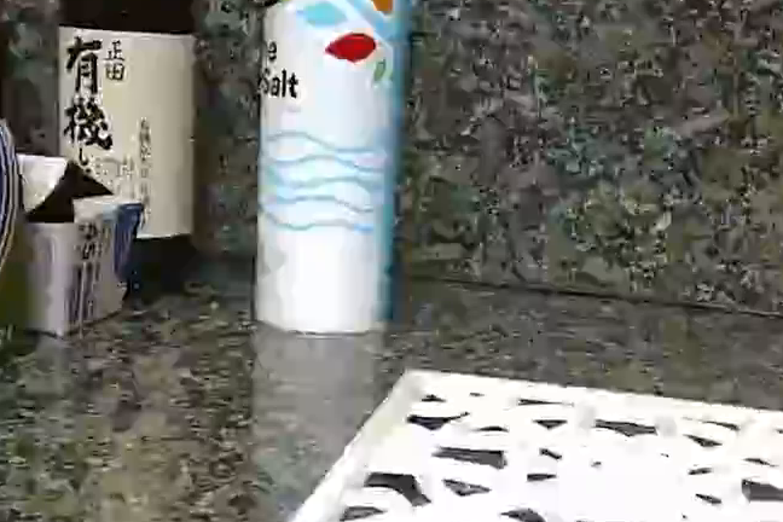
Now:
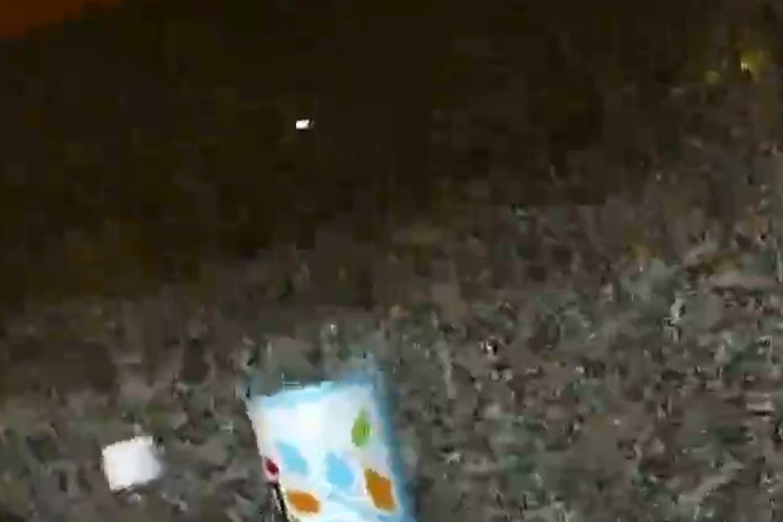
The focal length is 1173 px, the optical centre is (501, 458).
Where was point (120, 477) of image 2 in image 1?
out of view
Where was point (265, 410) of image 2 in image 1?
out of view
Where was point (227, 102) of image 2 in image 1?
out of view
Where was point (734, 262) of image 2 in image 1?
out of view
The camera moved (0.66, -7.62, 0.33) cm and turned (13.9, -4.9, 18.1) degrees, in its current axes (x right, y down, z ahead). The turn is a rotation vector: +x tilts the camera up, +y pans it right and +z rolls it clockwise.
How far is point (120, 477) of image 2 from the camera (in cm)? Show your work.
Same point in image 1: out of view, so can't triangulate
Estimated depth: about 59.7 cm
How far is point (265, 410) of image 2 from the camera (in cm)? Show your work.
Same point in image 1: out of view, so can't triangulate
Estimated depth: about 54.4 cm
